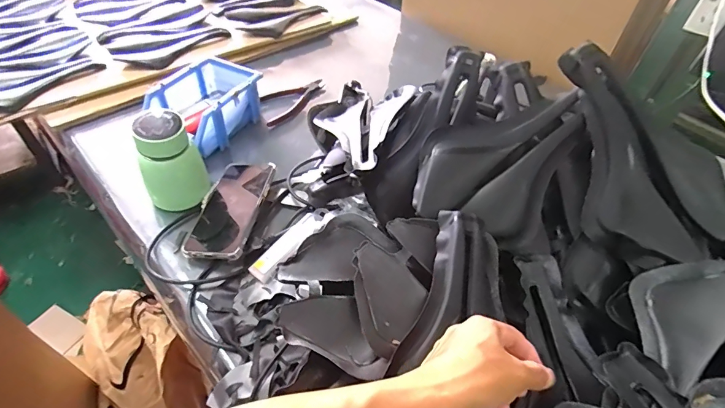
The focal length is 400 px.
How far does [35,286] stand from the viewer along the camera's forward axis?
135.9 cm

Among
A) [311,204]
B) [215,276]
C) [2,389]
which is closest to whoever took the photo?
[215,276]

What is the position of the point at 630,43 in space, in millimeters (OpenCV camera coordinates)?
(482, -289, 776)

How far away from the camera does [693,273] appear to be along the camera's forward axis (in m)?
0.394

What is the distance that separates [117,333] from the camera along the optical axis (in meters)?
1.028

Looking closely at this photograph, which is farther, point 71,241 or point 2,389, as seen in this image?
point 71,241

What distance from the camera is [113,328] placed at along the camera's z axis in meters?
1.032

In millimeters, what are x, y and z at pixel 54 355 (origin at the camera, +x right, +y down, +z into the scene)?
(-740, 364, 912)

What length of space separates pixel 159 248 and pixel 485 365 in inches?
16.17

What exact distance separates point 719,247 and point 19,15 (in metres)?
1.333

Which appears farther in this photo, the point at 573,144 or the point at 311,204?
the point at 311,204

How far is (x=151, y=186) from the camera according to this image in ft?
1.713

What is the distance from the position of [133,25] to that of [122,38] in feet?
0.251

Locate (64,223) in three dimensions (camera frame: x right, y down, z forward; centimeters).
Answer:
(-123.2, 8.3, 159.1)

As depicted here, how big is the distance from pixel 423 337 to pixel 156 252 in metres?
0.345

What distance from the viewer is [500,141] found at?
0.454m

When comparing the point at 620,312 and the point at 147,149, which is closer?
the point at 620,312

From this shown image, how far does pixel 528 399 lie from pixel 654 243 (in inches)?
7.77

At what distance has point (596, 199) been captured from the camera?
1.405ft

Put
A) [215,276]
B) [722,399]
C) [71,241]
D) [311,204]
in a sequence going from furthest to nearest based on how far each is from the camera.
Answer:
[71,241], [311,204], [215,276], [722,399]

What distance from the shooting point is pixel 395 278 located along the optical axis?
378mm

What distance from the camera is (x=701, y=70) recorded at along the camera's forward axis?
57.5cm

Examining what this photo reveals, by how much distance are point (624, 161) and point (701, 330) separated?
166mm
